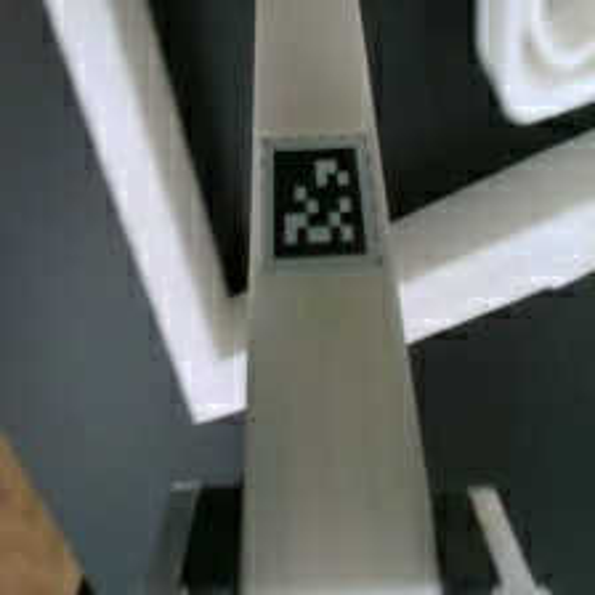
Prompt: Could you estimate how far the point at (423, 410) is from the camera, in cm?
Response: 25.8 cm

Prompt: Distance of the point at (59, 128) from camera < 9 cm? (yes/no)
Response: No

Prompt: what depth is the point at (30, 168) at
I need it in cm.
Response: 20.7 cm

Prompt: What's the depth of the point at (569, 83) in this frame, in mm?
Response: 158 mm

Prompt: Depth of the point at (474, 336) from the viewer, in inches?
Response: 9.4 in

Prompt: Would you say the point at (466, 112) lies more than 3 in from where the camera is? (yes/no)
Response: Yes

